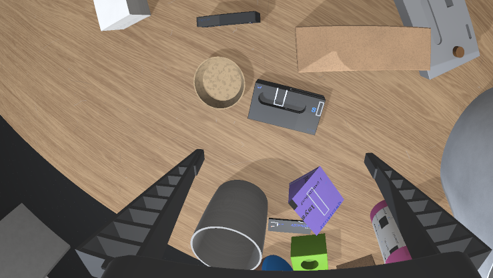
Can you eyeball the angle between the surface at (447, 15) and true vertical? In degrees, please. 90
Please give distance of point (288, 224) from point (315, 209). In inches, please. 2.6
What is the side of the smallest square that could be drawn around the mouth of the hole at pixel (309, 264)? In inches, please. 1.0
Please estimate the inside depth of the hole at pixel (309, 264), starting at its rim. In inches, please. 0.6
